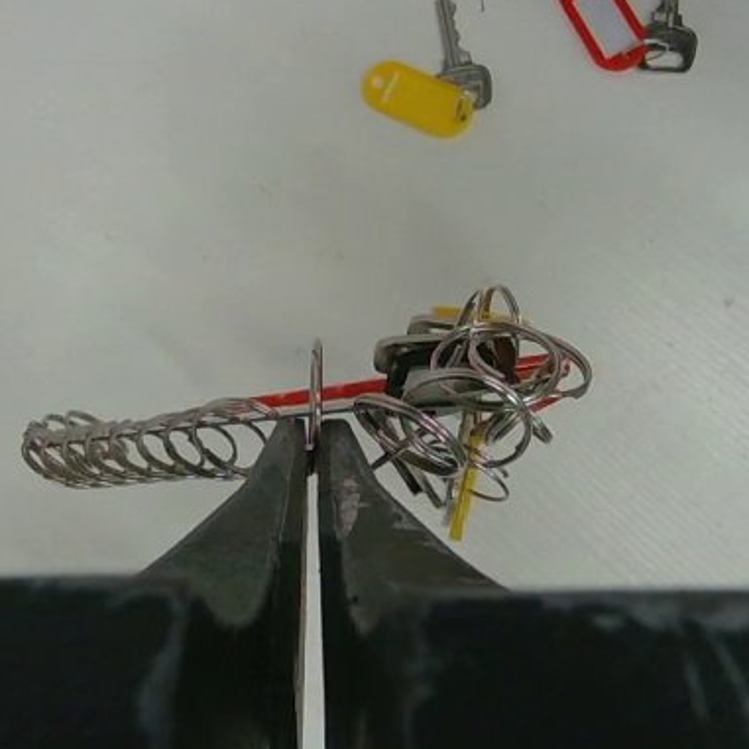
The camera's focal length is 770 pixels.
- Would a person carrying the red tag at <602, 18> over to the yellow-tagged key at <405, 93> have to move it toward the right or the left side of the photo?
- Left.
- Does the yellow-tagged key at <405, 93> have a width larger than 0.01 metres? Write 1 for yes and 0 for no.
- 1
